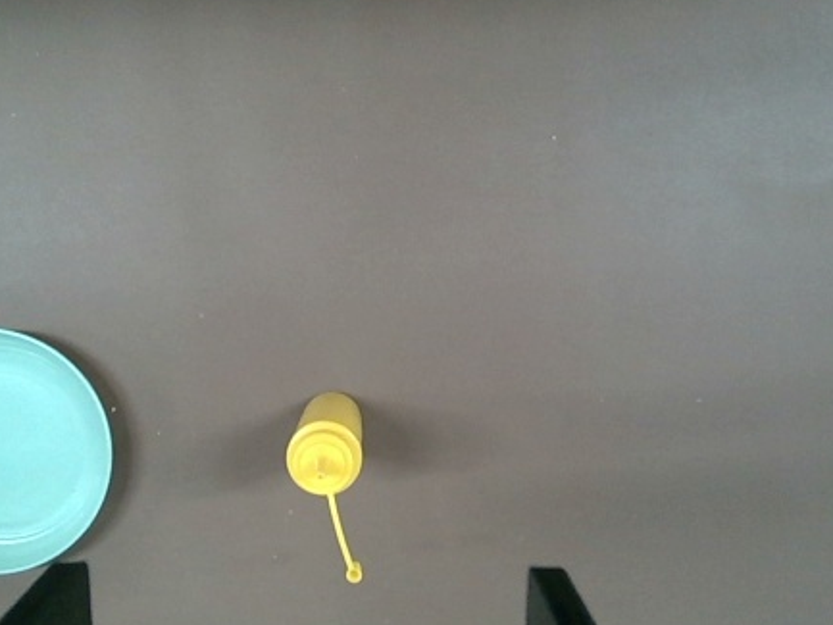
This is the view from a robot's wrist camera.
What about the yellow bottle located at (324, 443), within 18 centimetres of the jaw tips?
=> no
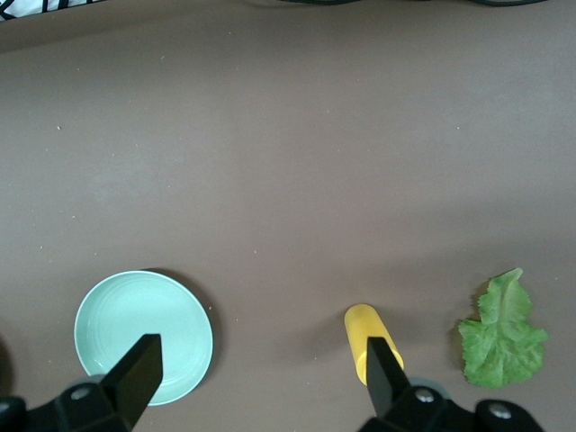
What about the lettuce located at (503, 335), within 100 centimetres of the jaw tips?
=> yes
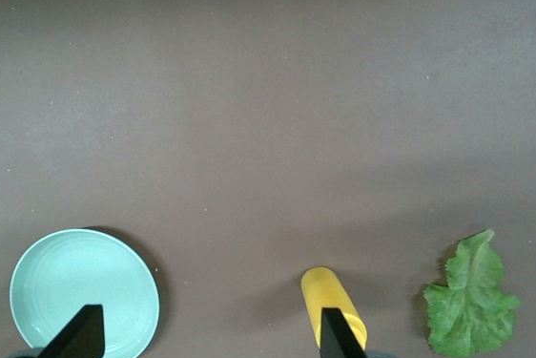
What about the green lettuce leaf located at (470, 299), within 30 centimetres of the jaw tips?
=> no
